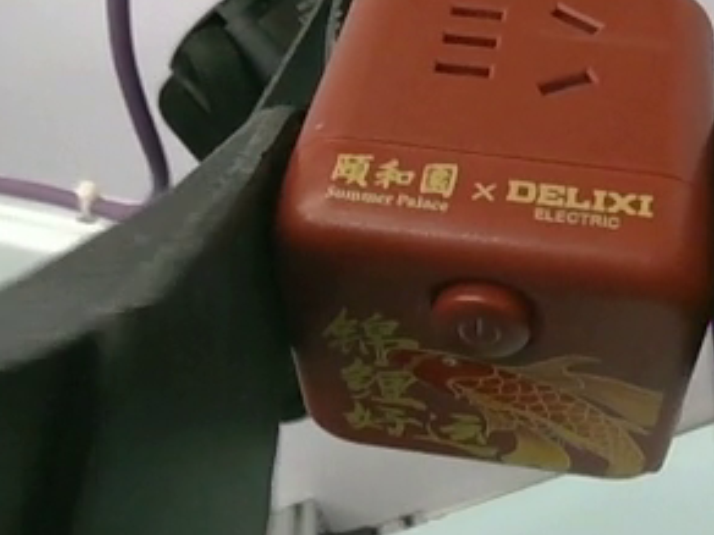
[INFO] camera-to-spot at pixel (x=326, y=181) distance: 12 cm
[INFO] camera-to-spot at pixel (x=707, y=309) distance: 11 cm
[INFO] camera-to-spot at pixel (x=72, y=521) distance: 8 cm
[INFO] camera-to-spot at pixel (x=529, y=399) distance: 14 cm
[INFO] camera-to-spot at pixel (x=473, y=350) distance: 13 cm
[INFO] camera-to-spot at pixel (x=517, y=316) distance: 12 cm
